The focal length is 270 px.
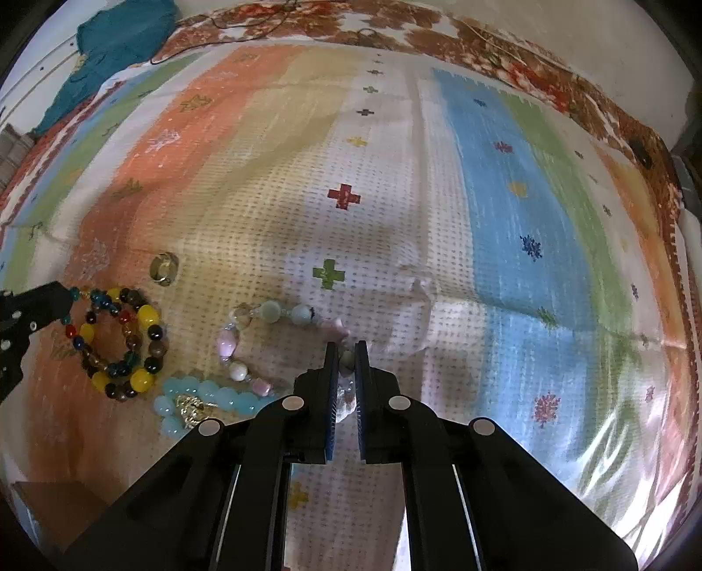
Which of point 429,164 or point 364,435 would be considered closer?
point 364,435

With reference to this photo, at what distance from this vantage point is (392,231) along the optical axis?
0.150 meters

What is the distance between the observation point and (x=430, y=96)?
23.5cm

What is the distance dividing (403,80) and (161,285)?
0.324 m

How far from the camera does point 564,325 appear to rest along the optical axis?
137 mm

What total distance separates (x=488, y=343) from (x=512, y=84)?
1.666 ft

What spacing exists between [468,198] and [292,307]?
138 mm

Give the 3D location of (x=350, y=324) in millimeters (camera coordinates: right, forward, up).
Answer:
(0, 127, -18)

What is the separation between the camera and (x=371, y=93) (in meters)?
0.222

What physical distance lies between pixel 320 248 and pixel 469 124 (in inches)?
8.40

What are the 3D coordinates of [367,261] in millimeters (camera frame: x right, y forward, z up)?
(9, 139, 13)

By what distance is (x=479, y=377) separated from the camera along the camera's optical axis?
0.388 feet

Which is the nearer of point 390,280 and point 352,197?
point 390,280

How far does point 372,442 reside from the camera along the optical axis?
65 millimetres

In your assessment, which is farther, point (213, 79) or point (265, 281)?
point (213, 79)

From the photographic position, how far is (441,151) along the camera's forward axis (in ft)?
0.616

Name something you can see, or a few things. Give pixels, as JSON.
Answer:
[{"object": "pastel stone-bead bracelet", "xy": [245, 338]}]

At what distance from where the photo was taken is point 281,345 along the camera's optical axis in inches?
4.79
